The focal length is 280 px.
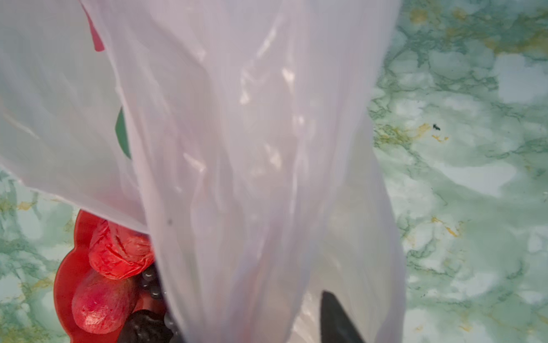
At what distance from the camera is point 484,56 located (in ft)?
0.829

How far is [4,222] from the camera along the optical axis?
37.5cm

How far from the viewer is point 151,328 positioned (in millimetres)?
285

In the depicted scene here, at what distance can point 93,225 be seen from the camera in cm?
29.2

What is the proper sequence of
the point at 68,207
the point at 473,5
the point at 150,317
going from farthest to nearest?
the point at 68,207 → the point at 150,317 → the point at 473,5

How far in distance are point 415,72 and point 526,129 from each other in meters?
0.103

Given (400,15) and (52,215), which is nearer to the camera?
(400,15)

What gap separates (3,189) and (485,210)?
572mm

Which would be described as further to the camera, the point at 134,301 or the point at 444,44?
the point at 134,301

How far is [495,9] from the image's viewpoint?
0.817 feet

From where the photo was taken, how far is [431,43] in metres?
0.261

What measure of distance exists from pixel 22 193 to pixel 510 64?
575mm

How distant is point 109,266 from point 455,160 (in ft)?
1.093

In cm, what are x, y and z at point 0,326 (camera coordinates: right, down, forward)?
(-37.0, 19.4, 38.1)

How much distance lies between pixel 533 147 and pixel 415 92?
0.348 feet

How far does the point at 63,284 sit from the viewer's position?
296 millimetres

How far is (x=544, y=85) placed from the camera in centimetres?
24.5

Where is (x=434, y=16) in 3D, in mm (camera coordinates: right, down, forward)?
(151, -138, 259)

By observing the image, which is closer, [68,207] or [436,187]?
[436,187]

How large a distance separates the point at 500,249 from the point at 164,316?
0.321 metres

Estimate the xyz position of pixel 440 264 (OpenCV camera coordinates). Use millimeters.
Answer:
(153, 79, 269)

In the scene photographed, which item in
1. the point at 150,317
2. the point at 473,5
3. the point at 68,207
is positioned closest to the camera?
the point at 473,5

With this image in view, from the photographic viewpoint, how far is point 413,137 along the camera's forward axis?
0.268 metres
